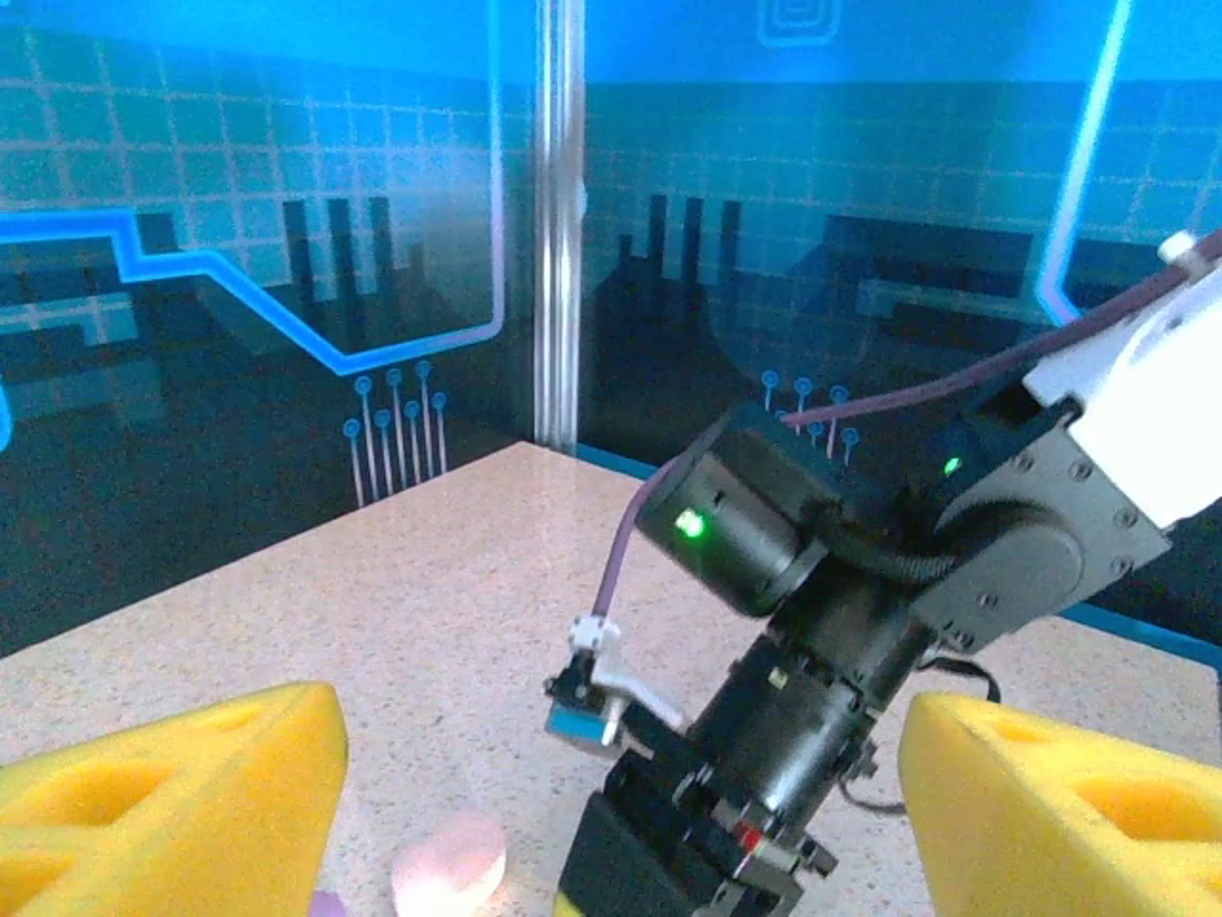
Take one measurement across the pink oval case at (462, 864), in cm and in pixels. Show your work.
True size ~ 5.3 cm
Opposite edges: (394, 864), (505, 864)
Apparent size = 505 - 394 = 111 px
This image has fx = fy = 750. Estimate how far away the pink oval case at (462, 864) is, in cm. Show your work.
Depth = focal length * true size / apparent size = 750 * 5.3 / 111 = 35.8 cm
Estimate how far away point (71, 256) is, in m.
0.496
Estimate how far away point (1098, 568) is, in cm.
24.1
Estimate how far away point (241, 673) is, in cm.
51.2
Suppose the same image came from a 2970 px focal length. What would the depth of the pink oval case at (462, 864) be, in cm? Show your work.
Depth = focal length * true size / apparent size = 2970 * 5.3 / 111 = 141.8 cm
